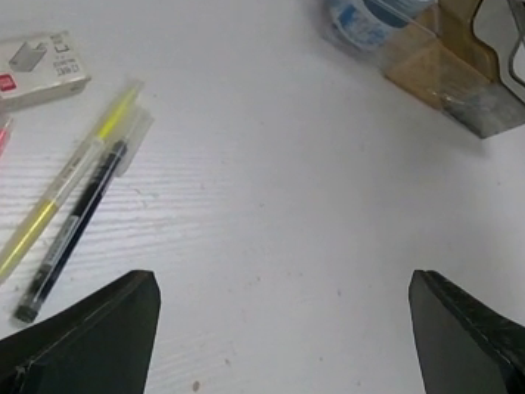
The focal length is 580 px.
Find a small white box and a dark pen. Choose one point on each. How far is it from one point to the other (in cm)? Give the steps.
Small white box: pixel (37, 70), depth ≈ 30.3 cm
Dark pen: pixel (118, 155), depth ≈ 33.0 cm
Gap in the image plane ≈ 5.5 cm
Depth gap = 33.0 − 30.3 = 2.7 cm
Straight-line distance = √(gap in the image plane² + depth gap²) = √(5.5² + 2.7²) = 6.1 cm
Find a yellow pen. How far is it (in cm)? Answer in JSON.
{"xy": [89, 151], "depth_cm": 32.0}
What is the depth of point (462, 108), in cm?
55.4
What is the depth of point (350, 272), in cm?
42.3
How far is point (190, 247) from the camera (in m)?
0.345
